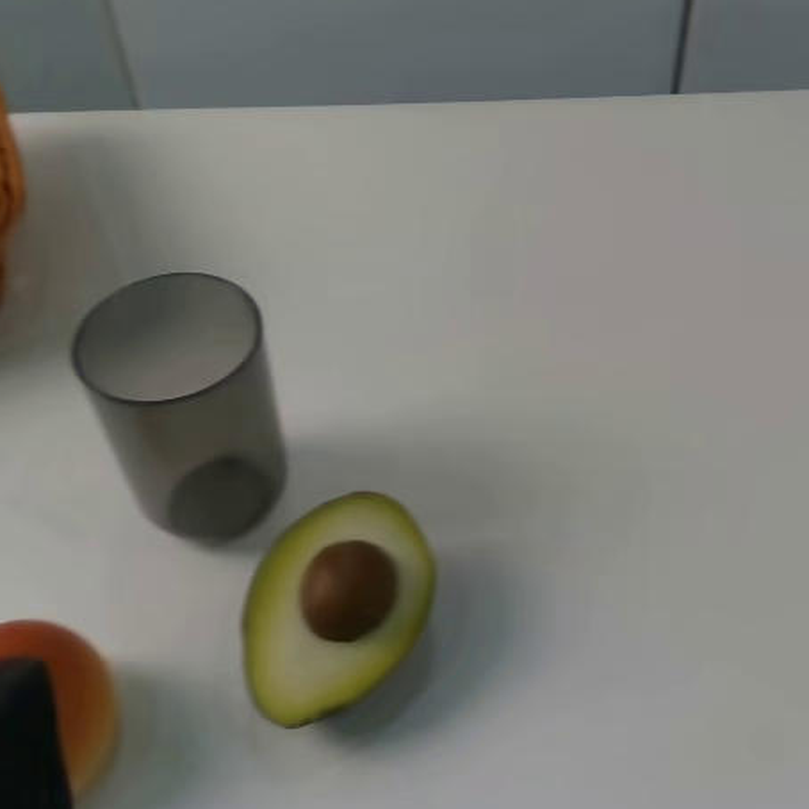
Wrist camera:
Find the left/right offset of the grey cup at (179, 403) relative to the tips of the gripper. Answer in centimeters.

Estimate: 8.8 cm to the left.

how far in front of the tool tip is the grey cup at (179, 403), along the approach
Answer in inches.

10.1 in or so.

